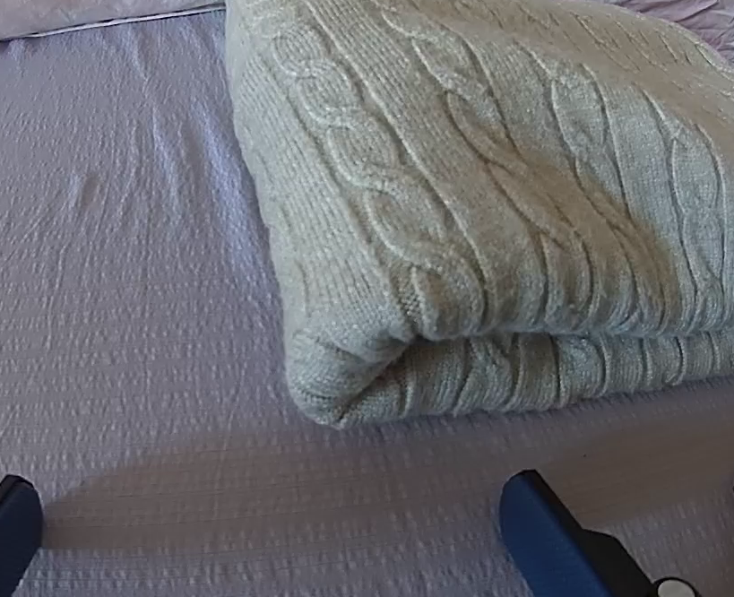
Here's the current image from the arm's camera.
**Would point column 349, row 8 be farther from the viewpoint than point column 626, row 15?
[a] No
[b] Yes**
a

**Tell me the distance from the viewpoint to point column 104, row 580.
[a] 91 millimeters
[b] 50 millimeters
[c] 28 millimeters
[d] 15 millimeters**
a

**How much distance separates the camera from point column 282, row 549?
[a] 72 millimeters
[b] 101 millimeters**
b

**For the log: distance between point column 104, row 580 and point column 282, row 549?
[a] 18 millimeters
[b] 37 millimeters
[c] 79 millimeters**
b

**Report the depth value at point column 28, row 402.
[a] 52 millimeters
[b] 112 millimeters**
b

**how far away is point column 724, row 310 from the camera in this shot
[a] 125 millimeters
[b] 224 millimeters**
a

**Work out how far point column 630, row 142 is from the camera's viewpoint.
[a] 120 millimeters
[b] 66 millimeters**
a

